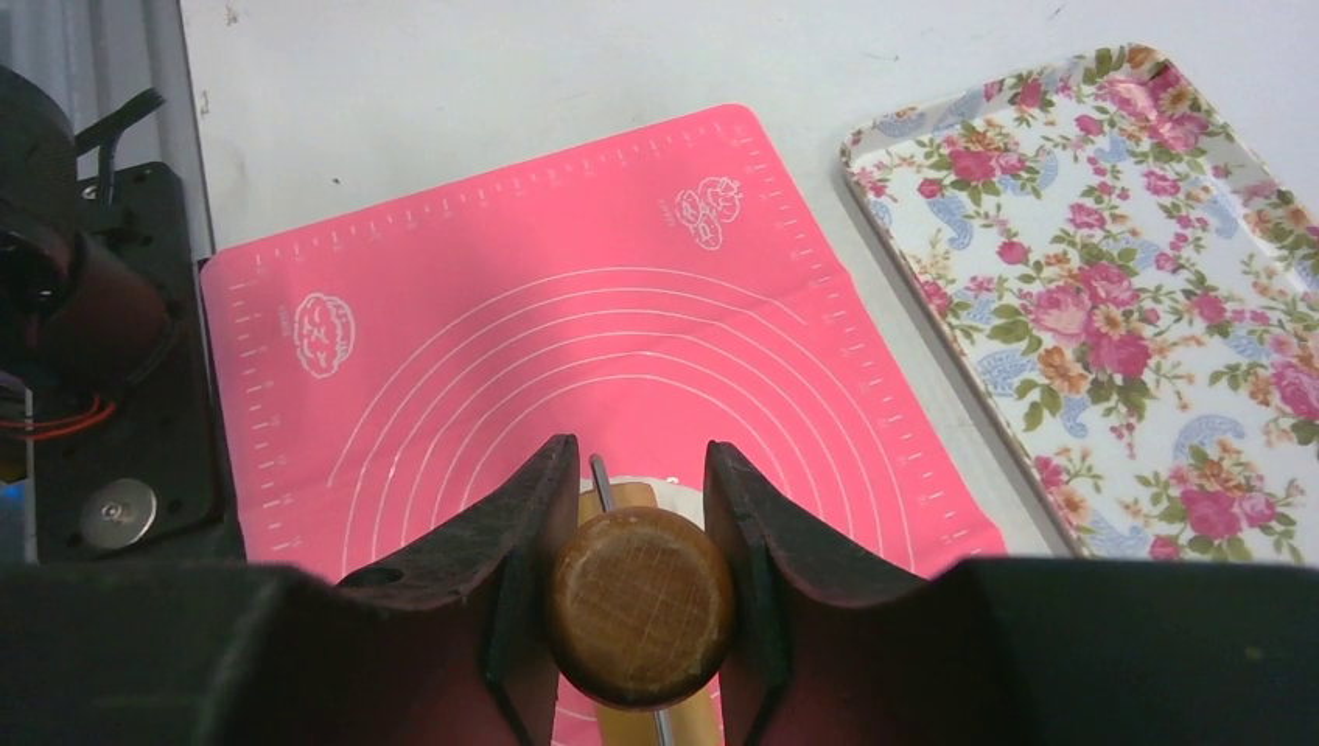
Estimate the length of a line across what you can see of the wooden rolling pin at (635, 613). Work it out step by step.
True size ≈ 2.5 cm
Edges: (549, 613), (731, 613)
Size in pixels = 731 − 549 = 182 px
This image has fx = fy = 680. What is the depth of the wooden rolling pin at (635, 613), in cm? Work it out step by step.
Distance from the camera = focal length × true size / size in pixels = 680 × 2.5 / 182 = 9.3 cm
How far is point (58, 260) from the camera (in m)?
0.224
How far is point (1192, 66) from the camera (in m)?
0.405
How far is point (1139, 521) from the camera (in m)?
0.295
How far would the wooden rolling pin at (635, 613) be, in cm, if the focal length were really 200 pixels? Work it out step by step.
Distance from the camera = focal length × true size / size in pixels = 200 × 2.5 / 182 = 2.7 cm
